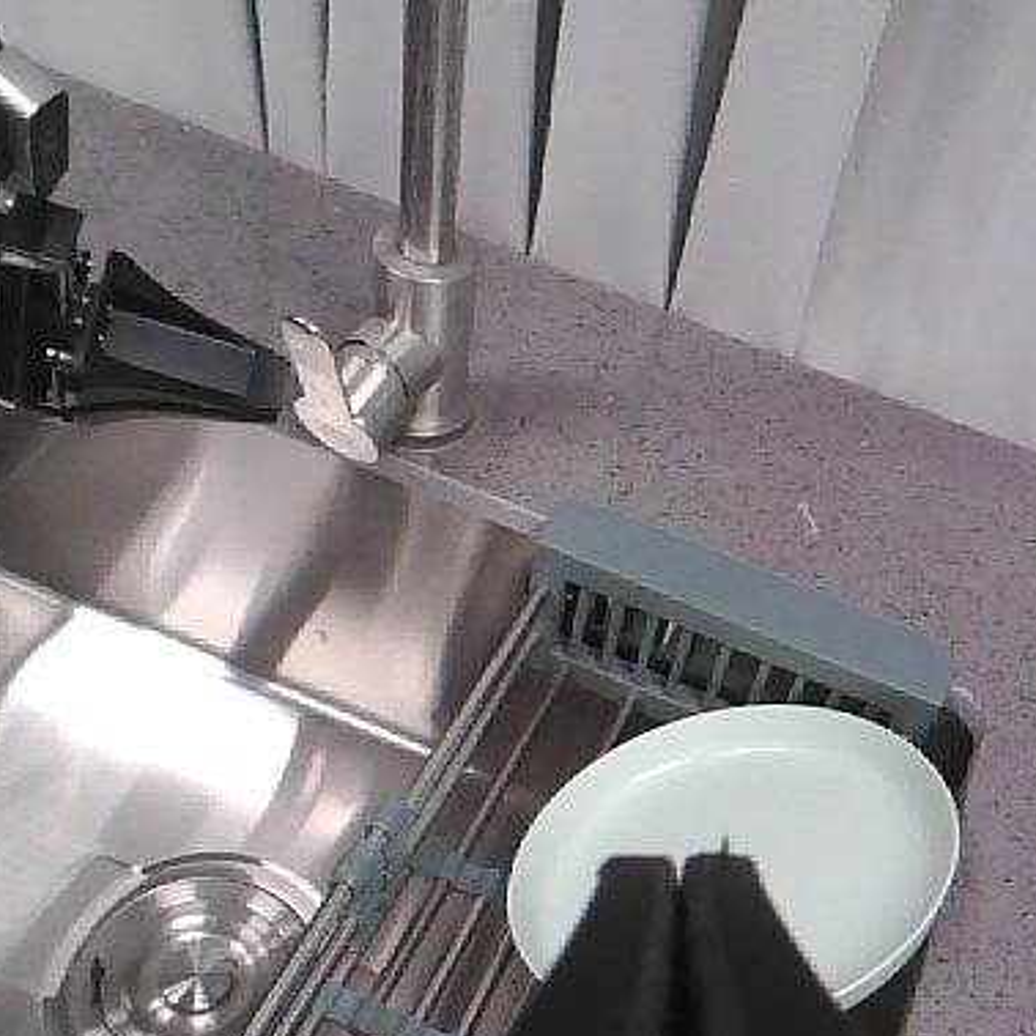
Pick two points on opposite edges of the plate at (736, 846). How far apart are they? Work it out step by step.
True size ≈ 18.1 cm
Opposite edges: (530, 828), (955, 867)
Size in the image = √((955 − 530)² + (867 − 828)²) = 427 px
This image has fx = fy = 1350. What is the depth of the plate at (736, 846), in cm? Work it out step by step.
Distance from the camera = focal length × true size / size in the image = 1350 × 18.1 / 427 = 57.2 cm
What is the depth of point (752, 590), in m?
0.600
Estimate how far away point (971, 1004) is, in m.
0.492
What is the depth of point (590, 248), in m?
0.714
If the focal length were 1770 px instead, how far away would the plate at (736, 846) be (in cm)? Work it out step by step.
Distance from the camera = focal length × true size / size in the image = 1770 × 18.1 / 427 = 75.0 cm
